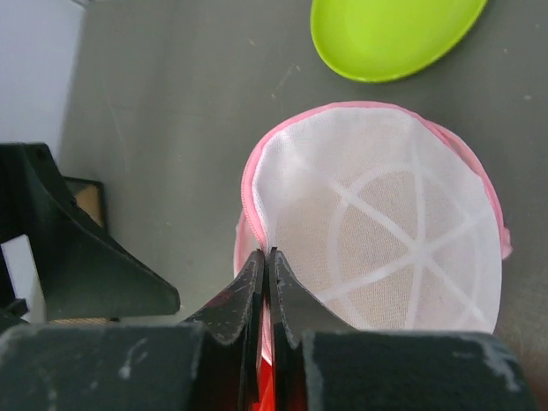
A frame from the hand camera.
Depth-wise, which is further back, the surface at (453, 84) or the surface at (344, 295)?
A. the surface at (453, 84) B. the surface at (344, 295)

A

Estimate the distance that separates the surface at (83, 45) and the surface at (326, 258).
A. 0.237m B. 0.676m C. 0.141m D. 0.400m

B

What depth does the camera see the surface at (83, 45) at?
A. 0.329m B. 0.627m

B

Is distance camera to the surface at (538, 108) smaller than 0.5m?
A. Yes B. No

A

From this vantage point, how far off is the surface at (326, 258)?
A. 0.319m B. 0.158m

B

Checking: how far is the surface at (475, 280) from the surface at (491, 392)?
A. 0.180m B. 0.088m

A

Which sits in front relative to the camera, the surface at (475, 280) or the surface at (491, 392)?
A. the surface at (475, 280) B. the surface at (491, 392)

B

Estimate, in the real 3D scene, the distance from the surface at (344, 295) to the surface at (453, 84).
A. 0.076m B. 0.046m C. 0.127m D. 0.210m

D

